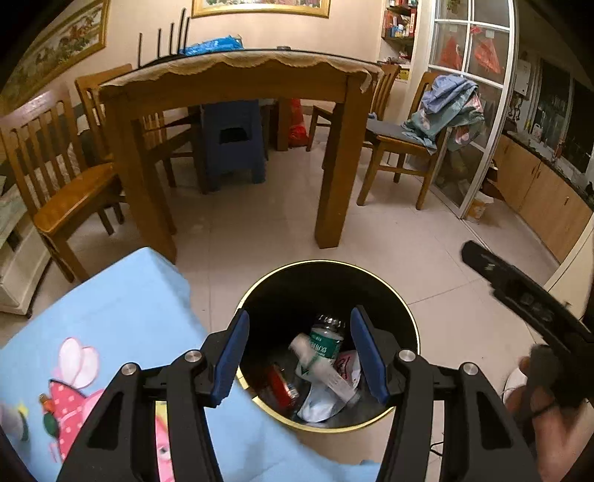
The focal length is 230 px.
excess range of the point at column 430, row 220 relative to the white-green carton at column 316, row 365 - 90.3cm
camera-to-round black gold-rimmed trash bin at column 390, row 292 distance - 31.1cm
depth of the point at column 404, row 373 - 6.2cm
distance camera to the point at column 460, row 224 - 127.9cm
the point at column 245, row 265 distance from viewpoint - 90.6cm
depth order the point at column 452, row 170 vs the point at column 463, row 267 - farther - the point at column 452, row 170
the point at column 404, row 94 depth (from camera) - 138.1cm
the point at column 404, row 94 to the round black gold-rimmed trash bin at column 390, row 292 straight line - 190.3cm
